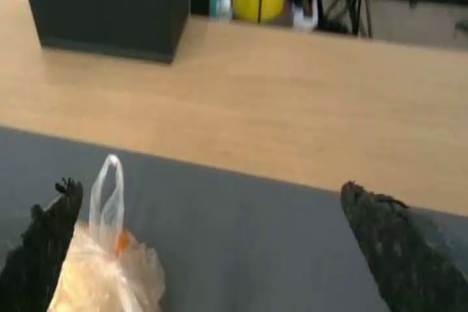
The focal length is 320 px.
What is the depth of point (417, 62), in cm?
47.9
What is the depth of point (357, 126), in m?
0.396
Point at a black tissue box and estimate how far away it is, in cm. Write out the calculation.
Pixel: (108, 4)
Edge pixels: (32, 9), (188, 9)
Apparent span = 188 - 32 = 156 px
True span: about 22.5 cm
Depth = focal length * true span / apparent span = 320 * 22.5 / 156 = 46.2 cm
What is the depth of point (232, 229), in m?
0.311
